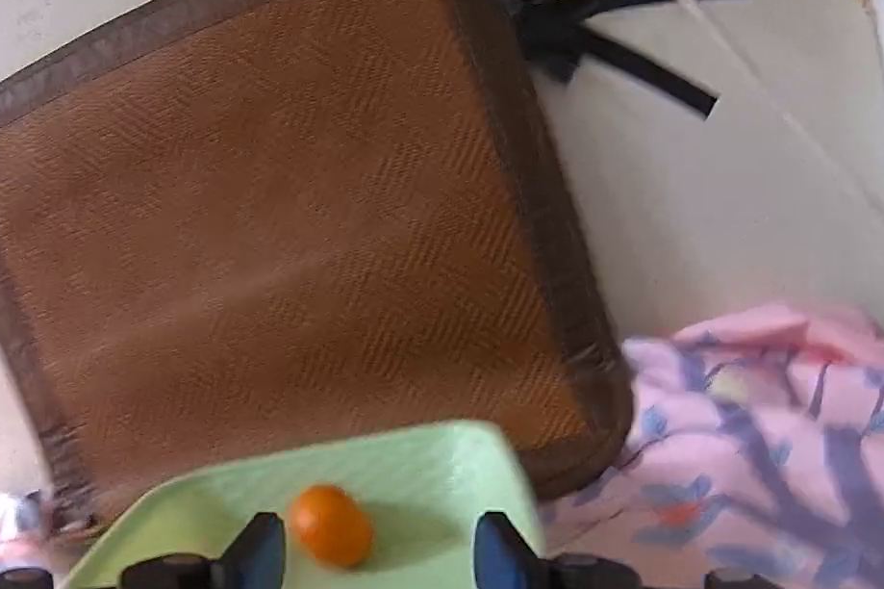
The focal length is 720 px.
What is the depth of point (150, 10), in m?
0.378
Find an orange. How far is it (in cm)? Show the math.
Pixel: (333, 524)
Endpoints: (292, 499), (369, 556)
Size in the image = sqrt((369 - 292)^2 + (556 - 499)^2) = 96 px
Real size: about 4.4 cm
Distance from the camera = focal length * real size / size in the image = 720 * 4.4 / 96 = 33.0 cm
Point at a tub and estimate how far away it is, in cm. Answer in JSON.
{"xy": [442, 474], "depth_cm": 32.3}
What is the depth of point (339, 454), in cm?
33.6
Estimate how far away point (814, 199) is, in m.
0.395
